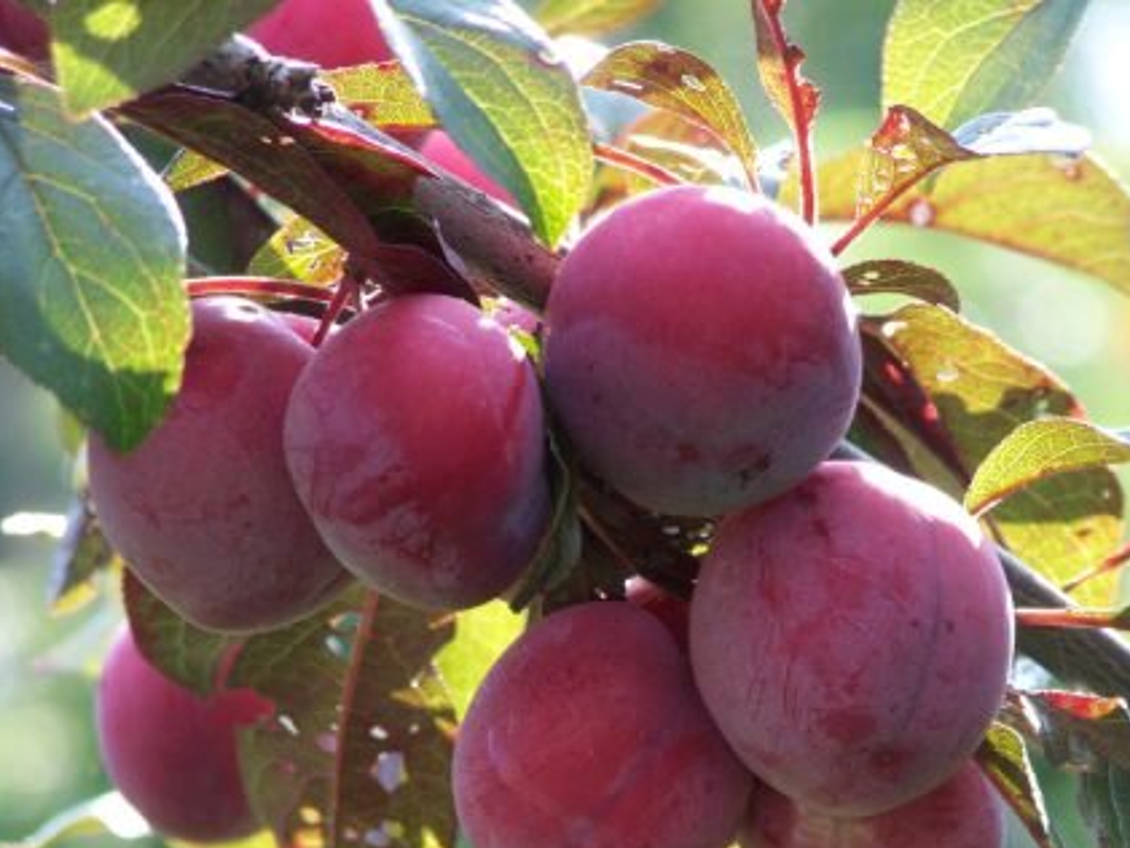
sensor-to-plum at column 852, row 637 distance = 42.6 centimeters
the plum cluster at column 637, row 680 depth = 44.0 centimeters
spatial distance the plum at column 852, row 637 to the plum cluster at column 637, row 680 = 3.1 centimeters
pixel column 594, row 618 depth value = 44.1 centimeters
